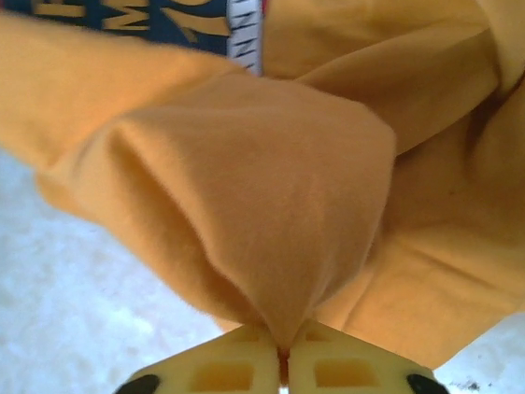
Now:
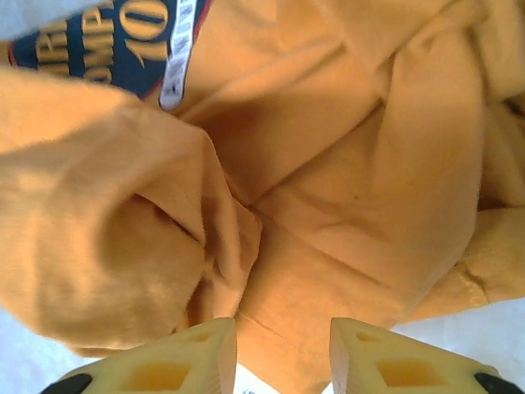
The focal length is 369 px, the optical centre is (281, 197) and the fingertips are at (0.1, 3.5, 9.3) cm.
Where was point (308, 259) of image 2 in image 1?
[406, 259]
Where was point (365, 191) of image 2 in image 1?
[464, 187]
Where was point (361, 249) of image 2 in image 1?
[467, 249]
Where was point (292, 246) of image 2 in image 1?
[387, 246]
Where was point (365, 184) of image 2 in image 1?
[464, 179]
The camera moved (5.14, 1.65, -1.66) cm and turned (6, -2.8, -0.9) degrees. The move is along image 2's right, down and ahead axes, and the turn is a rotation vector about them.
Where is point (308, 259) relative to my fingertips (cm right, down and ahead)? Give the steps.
Match in image 1: (406, 259)
Lens distortion: small
Without the rotation = (406, 259) rotated by (-6, 2.8, 0.9) degrees = (428, 303)
Disparity in x = 428 - 308 = 120 px
Pixels from centre = 428 - 281 = 147 px
Depth = (focal length * move right - pixels from centre * move ahead) / disparity = (369 * 5.14 - 147 * (-1.66)) / 120 = (1896.66 - (-244.02)) / 120 = 2140.68 / 120 = 17.8 cm
Right of the camera = (x - centre x) * depth / focal length = (308 - 281) * 17.8 / 369 = 1.3 cm
Down from the camera = (y - centre y) * depth / focal length = (259 - 197) * 17.8 / 369 = 3.0 cm
From the fingertips = (right, down, depth) - fingertips = (1.3, 3.0, 17.8) - (0.1, 3.5, 9.3) = (1.2, -0.5, 8.5) cm
Is that point where the fingertips would close? no
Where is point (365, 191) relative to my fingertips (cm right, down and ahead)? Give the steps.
Match in image 1: (464, 187)
Lens distortion: small
Without the rotation = (464, 187) rotated by (-6, 2.8, 0.9) degrees = (488, 229)
Disparity in x = 488 - 365 = 123 px
Pixels from centre = 488 - 281 = 207 px
Depth = (focal length * move right - pixels from centre * move ahead) / disparity = (369 * 5.14 - 207 * (-1.66)) / 123 = (1896.66 - (-343.62)) / 123 = 2240.28 / 123 = 18.2 cm
Right of the camera = (x - centre x) * depth / focal length = (365 - 281) * 18.2 / 369 = 4.1 cm
Down from the camera = (y - centre y) * depth / focal length = (191 - 197) * 18.2 / 369 = -0.3 cm
From the fingertips = (right, down, depth) - fingertips = (4.1, -0.3, 18.2) - (0.1, 3.5, 9.3) = (4.0, -3.8, 8.9) cm
Is that point where the fingertips would close? no
